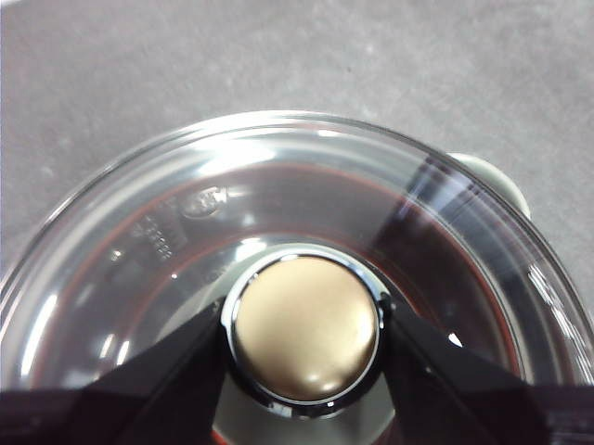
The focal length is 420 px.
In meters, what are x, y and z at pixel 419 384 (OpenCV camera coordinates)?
(0.025, 0.035, 0.091)

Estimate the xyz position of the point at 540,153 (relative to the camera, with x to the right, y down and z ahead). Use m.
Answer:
(0.228, -0.067, 0.408)

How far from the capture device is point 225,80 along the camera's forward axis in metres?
0.421

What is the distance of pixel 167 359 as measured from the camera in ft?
0.296

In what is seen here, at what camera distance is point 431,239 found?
0.184 meters

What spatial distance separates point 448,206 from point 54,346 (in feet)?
0.554

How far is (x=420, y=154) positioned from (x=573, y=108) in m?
0.348

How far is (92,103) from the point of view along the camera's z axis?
0.397 metres

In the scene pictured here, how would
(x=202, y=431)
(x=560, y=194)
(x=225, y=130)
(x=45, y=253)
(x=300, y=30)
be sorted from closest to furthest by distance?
(x=202, y=431) → (x=45, y=253) → (x=225, y=130) → (x=560, y=194) → (x=300, y=30)

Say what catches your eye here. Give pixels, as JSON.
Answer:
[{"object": "side handle", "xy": [492, 171]}]

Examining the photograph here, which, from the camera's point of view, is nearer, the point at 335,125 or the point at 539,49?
the point at 335,125

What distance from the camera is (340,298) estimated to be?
0.354ft

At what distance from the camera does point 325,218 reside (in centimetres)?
19.7

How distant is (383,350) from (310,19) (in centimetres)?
44.5

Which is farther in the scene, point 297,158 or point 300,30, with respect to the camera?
point 300,30

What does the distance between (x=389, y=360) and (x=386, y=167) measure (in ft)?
0.327

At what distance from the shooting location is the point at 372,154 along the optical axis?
0.189m

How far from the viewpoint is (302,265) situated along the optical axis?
11.2 cm
